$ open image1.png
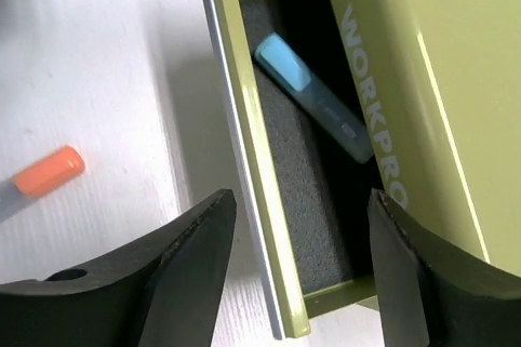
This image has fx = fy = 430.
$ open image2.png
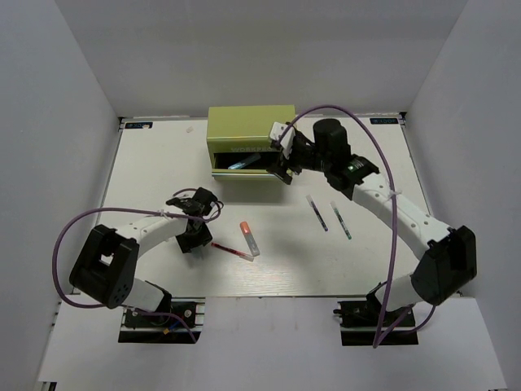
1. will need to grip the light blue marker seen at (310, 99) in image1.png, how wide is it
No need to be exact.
I'd say 1 in.
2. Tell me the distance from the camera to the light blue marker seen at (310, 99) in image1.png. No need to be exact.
Around 12 in.
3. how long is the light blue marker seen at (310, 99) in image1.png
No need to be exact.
Somewhere around 5 in.
